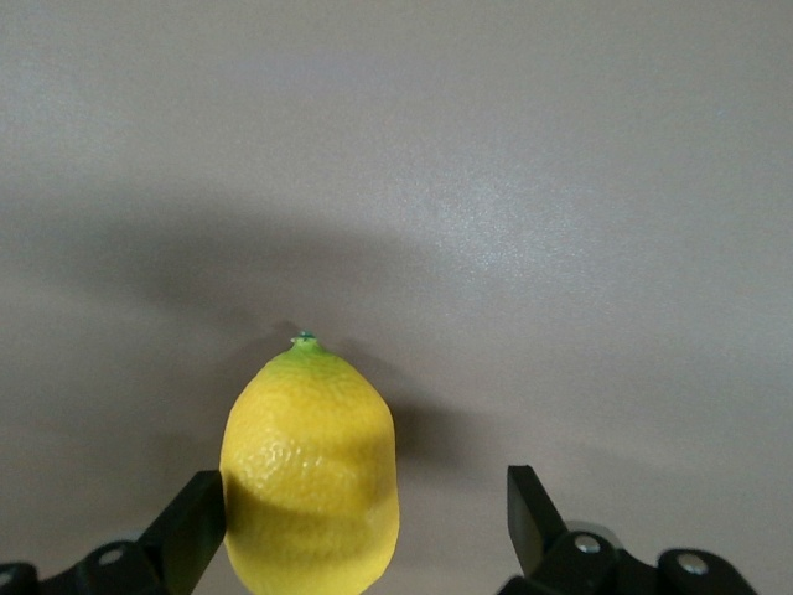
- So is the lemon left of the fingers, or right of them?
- Left
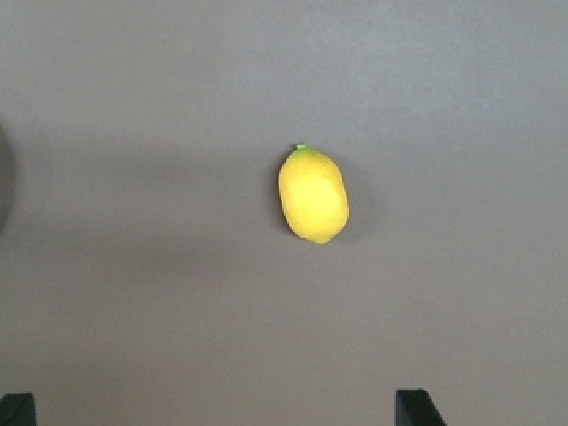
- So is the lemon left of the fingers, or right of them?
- Right
